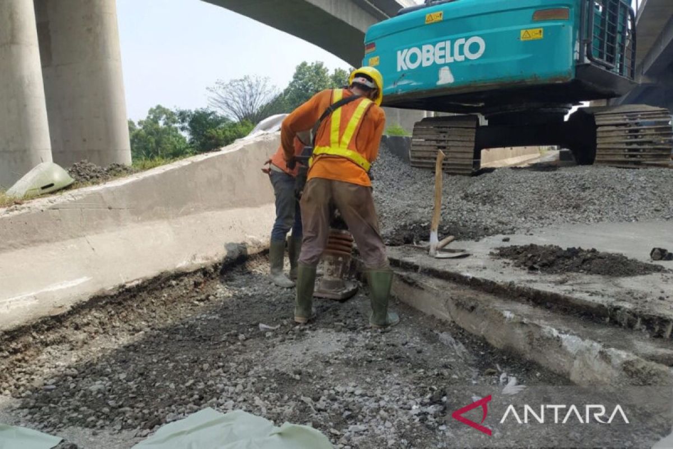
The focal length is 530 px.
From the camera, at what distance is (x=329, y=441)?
2.12m

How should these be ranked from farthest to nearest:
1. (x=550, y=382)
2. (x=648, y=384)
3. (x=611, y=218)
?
1. (x=611, y=218)
2. (x=550, y=382)
3. (x=648, y=384)

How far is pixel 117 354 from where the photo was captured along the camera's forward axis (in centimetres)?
322

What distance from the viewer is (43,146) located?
10.6 metres

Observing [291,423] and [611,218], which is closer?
[291,423]

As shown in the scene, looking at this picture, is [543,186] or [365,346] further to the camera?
[543,186]

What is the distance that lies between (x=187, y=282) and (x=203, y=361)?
4.21 feet

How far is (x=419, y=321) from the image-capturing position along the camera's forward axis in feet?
11.3

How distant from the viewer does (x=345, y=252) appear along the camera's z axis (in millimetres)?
4039

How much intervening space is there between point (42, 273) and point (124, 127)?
449 inches

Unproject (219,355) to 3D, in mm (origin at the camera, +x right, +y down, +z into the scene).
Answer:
(-693, 776, 3129)

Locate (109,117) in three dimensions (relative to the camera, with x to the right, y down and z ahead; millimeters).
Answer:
(-5754, -2718, 13359)

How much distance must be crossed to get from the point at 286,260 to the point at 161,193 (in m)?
1.54

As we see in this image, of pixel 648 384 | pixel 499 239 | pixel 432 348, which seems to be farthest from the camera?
pixel 499 239

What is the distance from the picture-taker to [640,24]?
23.9 metres

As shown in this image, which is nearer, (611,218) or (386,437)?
(386,437)

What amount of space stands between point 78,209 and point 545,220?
4.32m

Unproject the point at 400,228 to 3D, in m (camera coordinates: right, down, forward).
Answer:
(0.61, 0.04, 5.05)

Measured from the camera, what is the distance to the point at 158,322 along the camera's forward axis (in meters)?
3.75

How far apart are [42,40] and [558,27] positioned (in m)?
12.6

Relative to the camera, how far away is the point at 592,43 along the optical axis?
674 cm

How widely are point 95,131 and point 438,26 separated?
387 inches

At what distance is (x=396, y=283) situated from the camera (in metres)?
3.84
